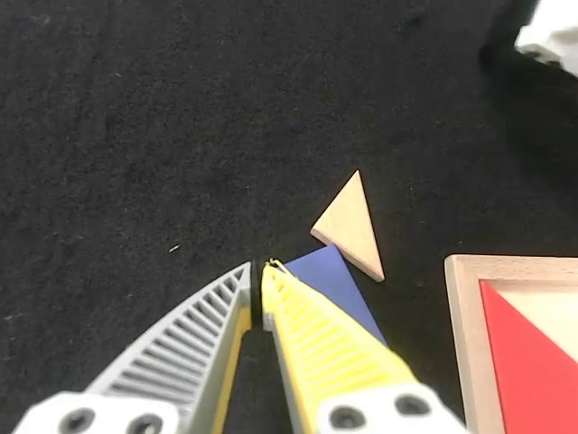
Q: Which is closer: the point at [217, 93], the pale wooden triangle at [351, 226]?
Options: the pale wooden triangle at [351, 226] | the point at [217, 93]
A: the pale wooden triangle at [351, 226]
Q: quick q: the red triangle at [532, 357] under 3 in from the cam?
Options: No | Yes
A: No
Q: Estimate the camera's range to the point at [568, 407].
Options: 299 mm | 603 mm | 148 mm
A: 148 mm
